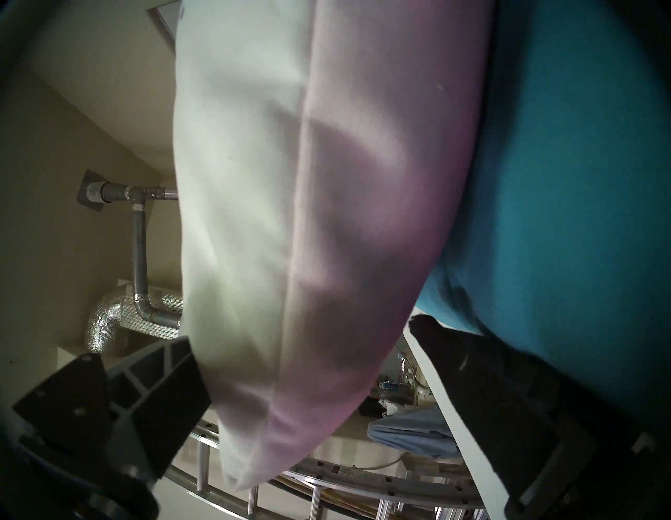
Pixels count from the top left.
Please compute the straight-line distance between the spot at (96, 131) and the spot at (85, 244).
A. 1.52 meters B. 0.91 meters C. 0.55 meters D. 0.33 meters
B
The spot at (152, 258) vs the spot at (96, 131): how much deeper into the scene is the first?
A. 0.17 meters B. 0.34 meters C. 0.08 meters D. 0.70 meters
D
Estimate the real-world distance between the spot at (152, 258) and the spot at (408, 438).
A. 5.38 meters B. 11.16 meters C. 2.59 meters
C
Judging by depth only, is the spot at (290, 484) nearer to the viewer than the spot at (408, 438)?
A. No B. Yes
A
